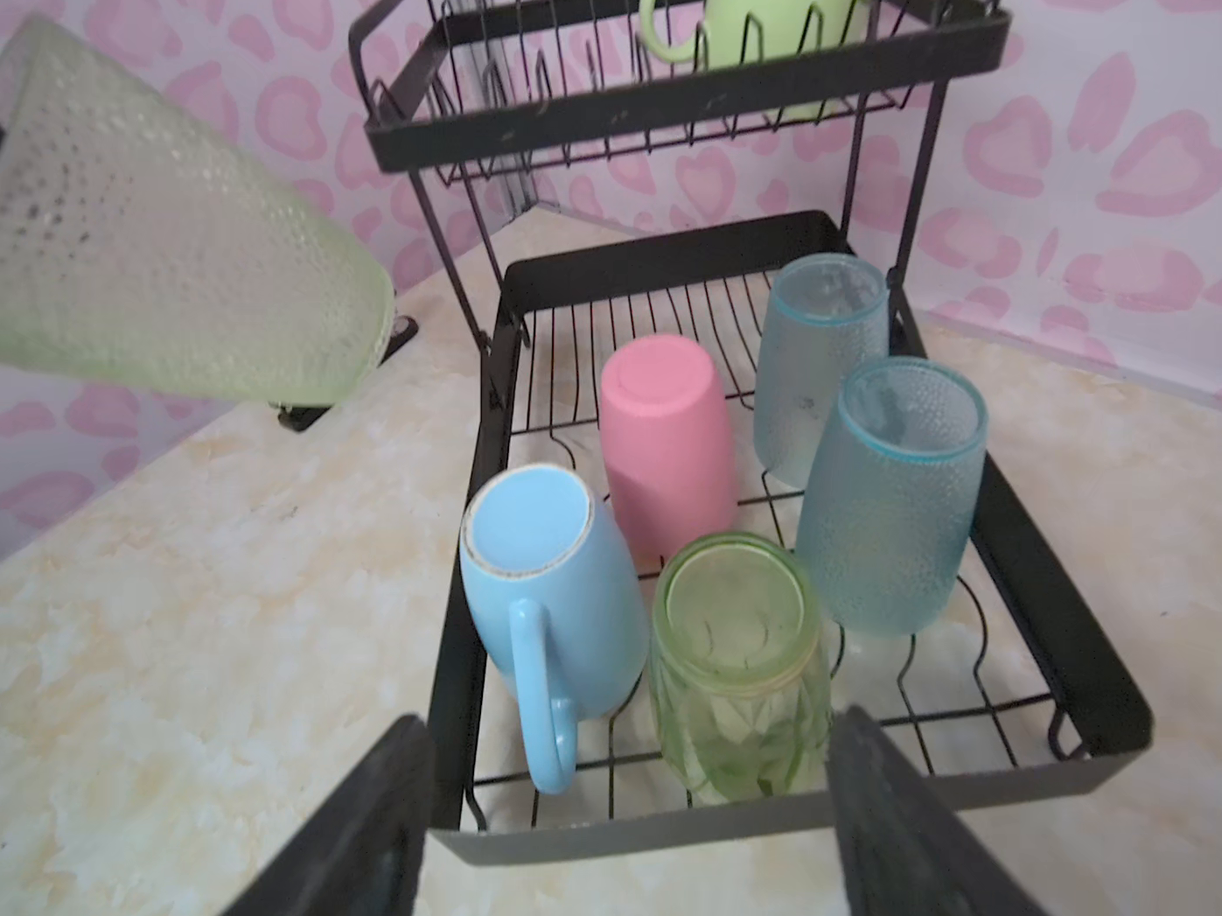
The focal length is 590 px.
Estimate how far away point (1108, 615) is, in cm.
31.2
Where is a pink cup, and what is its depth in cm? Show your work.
Position in the image: (666, 431)
Endpoints: (603, 455), (732, 434)
Size in the image = sqrt((732 - 603)^2 + (455 - 434)^2) = 131 px
Real size ≈ 6.9 cm
Distance = focal length * real size / size in the image = 590 * 6.9 / 131 = 31.1 cm
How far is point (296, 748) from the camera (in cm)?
32.7
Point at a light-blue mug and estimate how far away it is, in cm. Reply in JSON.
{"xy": [555, 598], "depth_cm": 23.5}
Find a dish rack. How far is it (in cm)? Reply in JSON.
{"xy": [1009, 704], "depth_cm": 27.0}
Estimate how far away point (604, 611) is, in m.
0.255
